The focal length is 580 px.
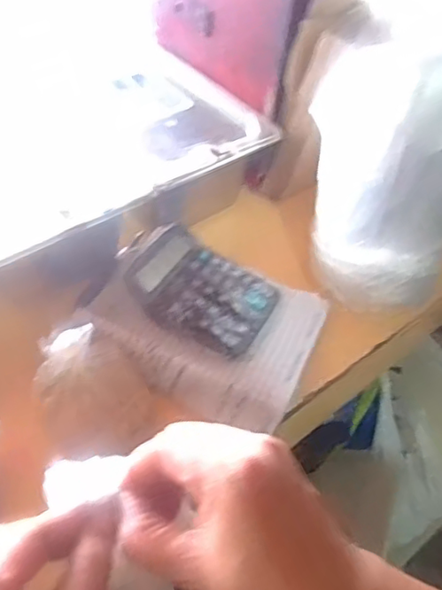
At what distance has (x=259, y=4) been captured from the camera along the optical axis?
0.587m

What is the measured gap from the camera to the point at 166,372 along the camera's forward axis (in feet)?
1.612

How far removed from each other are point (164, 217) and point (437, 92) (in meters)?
0.288

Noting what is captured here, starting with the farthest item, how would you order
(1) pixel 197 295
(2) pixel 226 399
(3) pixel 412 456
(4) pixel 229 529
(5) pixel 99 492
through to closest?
1. (3) pixel 412 456
2. (1) pixel 197 295
3. (2) pixel 226 399
4. (5) pixel 99 492
5. (4) pixel 229 529

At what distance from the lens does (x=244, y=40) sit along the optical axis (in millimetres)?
624

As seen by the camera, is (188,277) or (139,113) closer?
(188,277)

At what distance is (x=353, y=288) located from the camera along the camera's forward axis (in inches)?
22.43

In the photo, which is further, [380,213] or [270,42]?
[270,42]

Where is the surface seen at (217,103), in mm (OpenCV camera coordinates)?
(-4, -216, 643)

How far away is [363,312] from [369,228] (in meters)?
0.091

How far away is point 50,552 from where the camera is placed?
270 millimetres

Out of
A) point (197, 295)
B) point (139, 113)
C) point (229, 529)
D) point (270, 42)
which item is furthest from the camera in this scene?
point (139, 113)

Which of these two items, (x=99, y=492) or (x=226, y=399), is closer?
(x=99, y=492)

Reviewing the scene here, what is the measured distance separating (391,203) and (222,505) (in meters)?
0.336

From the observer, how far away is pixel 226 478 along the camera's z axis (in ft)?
0.866

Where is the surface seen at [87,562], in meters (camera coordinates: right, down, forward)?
(-0.061, 0.122, 0.269)

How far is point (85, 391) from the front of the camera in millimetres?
468

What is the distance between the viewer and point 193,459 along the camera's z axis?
273 millimetres

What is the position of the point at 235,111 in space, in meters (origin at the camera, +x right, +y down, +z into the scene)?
(0.016, -0.204, 0.635)

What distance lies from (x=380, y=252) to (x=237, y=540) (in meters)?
0.343

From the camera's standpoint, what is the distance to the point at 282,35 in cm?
59.0

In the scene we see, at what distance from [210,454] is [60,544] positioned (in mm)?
81

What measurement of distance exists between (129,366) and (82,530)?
0.690 ft
